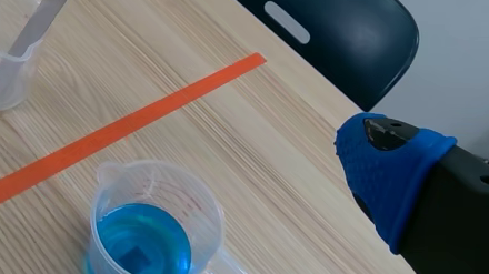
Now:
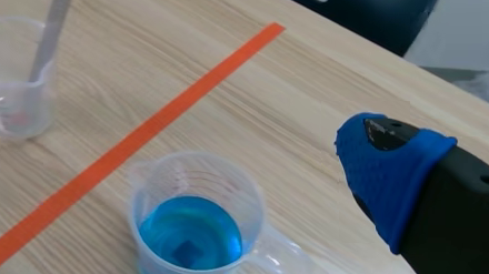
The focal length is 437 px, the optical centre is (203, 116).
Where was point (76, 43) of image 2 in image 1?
[62, 27]
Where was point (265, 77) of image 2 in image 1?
[239, 103]
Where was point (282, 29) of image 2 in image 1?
[263, 61]
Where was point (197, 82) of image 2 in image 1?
[174, 94]
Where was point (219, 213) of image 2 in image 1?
[174, 227]
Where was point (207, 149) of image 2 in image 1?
[171, 161]
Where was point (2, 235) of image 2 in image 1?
out of view
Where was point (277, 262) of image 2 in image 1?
out of view
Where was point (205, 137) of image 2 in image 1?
[171, 148]
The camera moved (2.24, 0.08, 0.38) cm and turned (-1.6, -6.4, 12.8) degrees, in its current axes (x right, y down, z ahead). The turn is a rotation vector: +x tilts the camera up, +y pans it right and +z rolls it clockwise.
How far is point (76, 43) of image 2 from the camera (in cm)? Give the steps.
Same point in image 1: (62, 27)
Lens distortion: small
Without the rotation = (62, 27) rotated by (1.6, 6.4, -12.8) degrees = (96, 45)
Disparity in x = 96 - 76 = 20 px
Pixels from centre = 96 - 203 = -107 px
Depth = (focal length * move right - pixels from centre * move ahead) / disparity = (437 * 2.24 - (-107) * 0.38) / 20 = (978.88 - (-40.66)) / 20 = 1019.54 / 20 = 51.0 cm
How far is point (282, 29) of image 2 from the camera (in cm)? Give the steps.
Same point in image 1: (263, 61)
Lens distortion: small
Without the rotation = (263, 61) rotated by (1.6, 6.4, -12.8) degrees = (298, 30)
Disparity in x = 298 - 282 = 16 px
Pixels from centre = 298 - 203 = 95 px
Depth = (focal length * move right - pixels from centre * move ahead) / disparity = (437 * 2.24 - 95 * 0.38) / 16 = (978.88 - 36.1) / 16 = 942.78 / 16 = 58.9 cm
